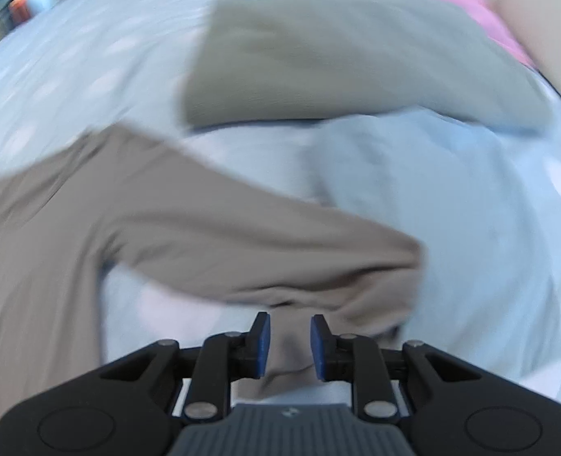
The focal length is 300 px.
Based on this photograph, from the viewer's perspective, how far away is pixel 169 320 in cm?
22.7

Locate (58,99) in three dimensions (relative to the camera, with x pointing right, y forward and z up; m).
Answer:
(-0.385, 0.390, 0.228)

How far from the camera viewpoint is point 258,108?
0.30 metres

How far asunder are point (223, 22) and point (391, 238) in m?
0.34

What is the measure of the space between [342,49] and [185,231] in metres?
0.27

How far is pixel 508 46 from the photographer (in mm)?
435

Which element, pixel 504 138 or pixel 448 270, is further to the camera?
pixel 504 138

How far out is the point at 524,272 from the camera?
213 millimetres

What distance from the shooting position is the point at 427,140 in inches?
11.27

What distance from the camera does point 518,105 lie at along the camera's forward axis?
0.30 metres

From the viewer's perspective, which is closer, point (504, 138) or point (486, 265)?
point (486, 265)

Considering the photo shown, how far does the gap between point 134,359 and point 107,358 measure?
189 mm

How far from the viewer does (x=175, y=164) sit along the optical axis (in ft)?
0.97

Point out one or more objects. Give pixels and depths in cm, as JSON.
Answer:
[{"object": "pale blue garment", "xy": [439, 202], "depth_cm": 25.0}]

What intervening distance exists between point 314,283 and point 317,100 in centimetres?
18.9

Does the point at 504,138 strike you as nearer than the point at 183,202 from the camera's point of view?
No

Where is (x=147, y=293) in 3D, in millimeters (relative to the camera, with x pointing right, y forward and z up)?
(-113, 238, -54)

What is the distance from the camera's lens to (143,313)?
9.06 inches
